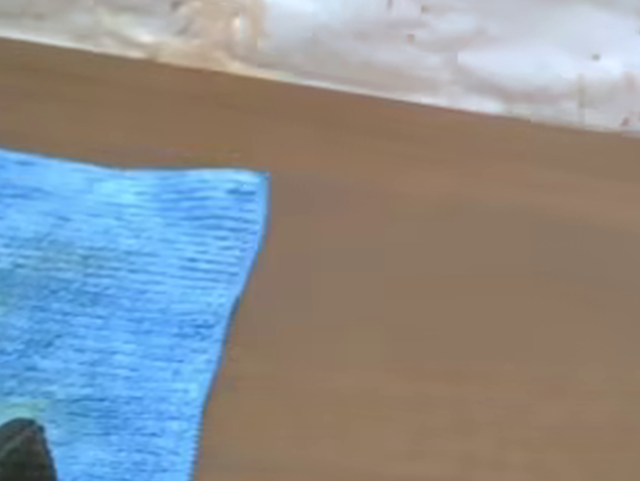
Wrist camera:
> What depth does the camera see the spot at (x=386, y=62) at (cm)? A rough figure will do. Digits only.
60
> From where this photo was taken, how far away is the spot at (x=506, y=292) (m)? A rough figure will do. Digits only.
0.41
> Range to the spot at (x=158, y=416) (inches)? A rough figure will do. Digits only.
12
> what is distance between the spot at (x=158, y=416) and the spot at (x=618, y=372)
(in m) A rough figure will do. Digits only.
0.22
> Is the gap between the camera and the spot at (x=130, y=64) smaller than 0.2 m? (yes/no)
No
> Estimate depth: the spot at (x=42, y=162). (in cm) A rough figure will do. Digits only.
46
